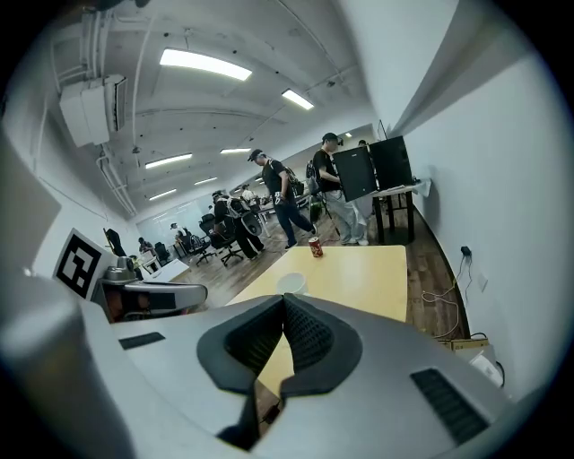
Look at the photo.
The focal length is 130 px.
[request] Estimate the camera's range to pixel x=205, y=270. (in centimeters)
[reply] 292.8 cm or so.
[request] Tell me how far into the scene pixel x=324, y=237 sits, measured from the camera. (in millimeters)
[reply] 2447 mm from the camera.
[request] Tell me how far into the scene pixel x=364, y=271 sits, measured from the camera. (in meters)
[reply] Estimated at 0.437 m.
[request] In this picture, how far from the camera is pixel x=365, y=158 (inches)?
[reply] Close to 45.5 in.
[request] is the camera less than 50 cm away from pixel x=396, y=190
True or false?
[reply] False
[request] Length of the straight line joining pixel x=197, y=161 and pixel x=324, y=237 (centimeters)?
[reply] approx 592.0 cm
